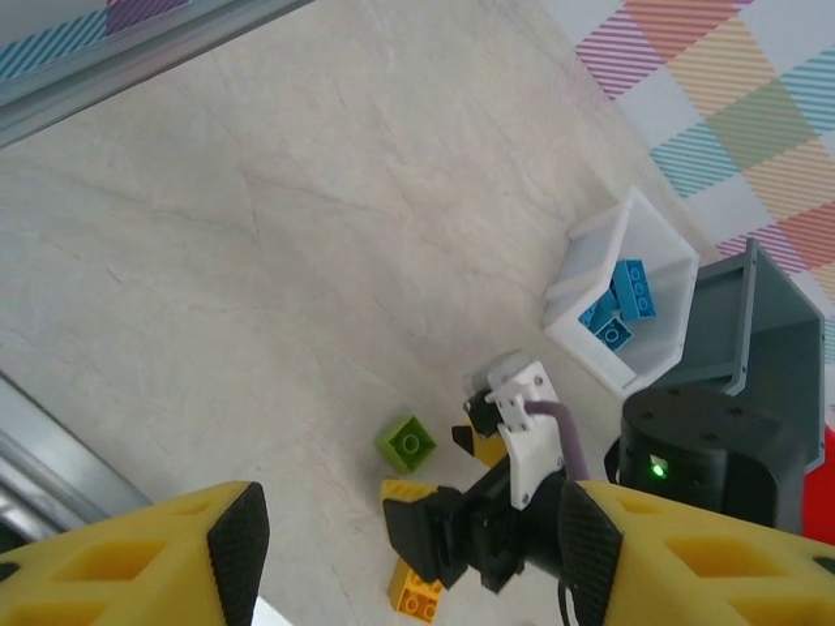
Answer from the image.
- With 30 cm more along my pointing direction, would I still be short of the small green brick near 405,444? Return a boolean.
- False
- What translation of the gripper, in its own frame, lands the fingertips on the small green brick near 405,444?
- Left: 0.4 cm, down: 18.1 cm and forward: 23.2 cm
